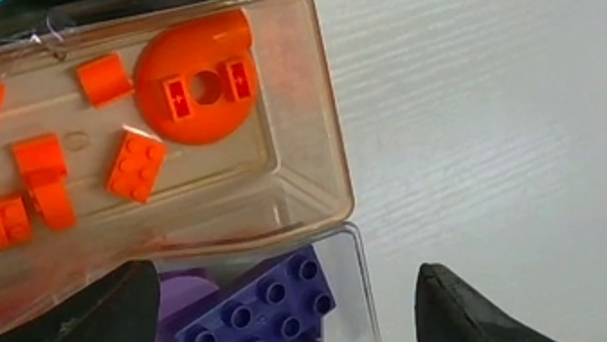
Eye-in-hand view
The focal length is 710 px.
Question: Which object is physically narrower, the purple brick near (263, 321) or the small orange plastic brick near (139, 159)?
Answer: The small orange plastic brick.

Question: If the robot picked up the purple brick near (263, 321), would it need to carry it left or right to reach the small orange plastic brick near (139, 159)?
Answer: Left.

Question: with the small orange plastic brick near (139, 159) as reference, is the purple brick near (263, 321) up or down in the image
Answer: Down.

